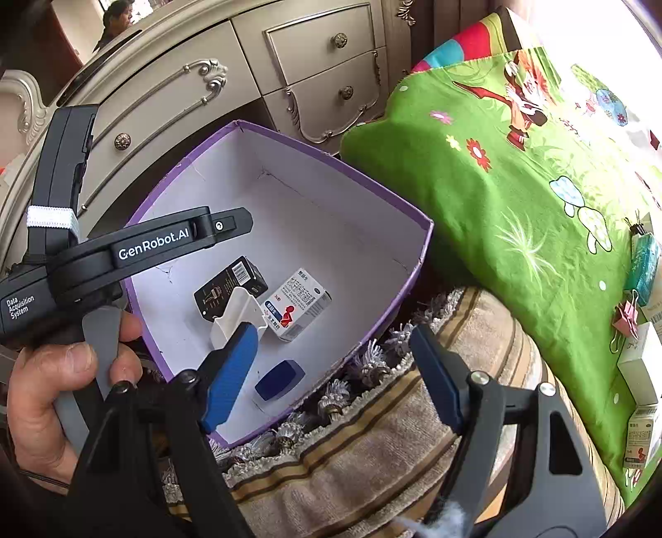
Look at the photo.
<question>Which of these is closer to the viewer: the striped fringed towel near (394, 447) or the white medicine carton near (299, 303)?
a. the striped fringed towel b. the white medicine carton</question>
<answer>a. the striped fringed towel</answer>
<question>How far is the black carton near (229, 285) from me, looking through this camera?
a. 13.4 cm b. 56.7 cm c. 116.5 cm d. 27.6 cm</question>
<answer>d. 27.6 cm</answer>
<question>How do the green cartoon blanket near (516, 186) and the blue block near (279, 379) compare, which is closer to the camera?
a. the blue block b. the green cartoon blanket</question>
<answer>b. the green cartoon blanket</answer>
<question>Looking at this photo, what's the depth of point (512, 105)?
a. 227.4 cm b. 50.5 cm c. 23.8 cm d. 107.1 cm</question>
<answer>c. 23.8 cm</answer>
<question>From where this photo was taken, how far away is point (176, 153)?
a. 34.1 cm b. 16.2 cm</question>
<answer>a. 34.1 cm</answer>
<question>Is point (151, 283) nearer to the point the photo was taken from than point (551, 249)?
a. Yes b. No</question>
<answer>b. No</answer>
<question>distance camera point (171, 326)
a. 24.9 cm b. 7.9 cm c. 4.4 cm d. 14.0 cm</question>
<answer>a. 24.9 cm</answer>
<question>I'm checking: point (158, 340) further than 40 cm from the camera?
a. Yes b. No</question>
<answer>b. No</answer>
